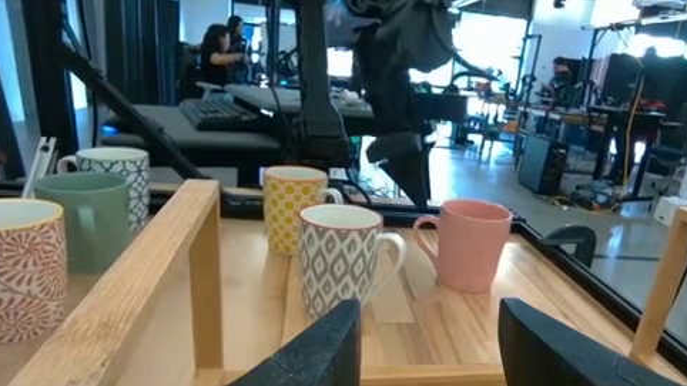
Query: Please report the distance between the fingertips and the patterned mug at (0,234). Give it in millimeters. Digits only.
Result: 386
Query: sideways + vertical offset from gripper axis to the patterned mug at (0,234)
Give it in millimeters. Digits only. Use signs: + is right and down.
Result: (-305, 64)
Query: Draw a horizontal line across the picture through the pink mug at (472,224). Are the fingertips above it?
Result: no
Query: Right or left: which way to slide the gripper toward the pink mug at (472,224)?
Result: right
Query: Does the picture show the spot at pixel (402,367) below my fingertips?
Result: yes
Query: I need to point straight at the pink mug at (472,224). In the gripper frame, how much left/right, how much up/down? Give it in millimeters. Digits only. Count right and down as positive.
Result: (86, 123)
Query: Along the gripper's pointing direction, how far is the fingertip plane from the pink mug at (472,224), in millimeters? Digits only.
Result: 424
